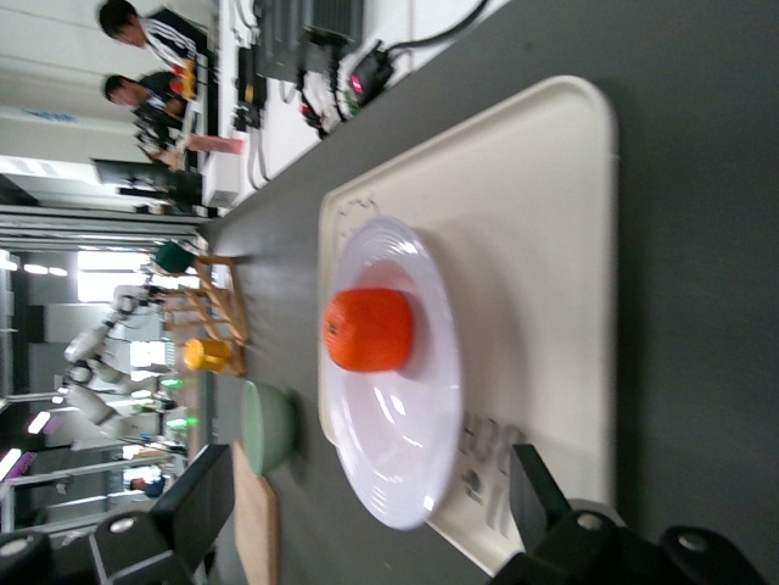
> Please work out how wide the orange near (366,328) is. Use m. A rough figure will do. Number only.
0.07
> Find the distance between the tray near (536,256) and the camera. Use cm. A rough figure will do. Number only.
25
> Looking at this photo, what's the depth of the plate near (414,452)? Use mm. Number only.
358
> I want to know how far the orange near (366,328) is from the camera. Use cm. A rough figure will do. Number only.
34
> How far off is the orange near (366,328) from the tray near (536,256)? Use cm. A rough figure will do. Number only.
14
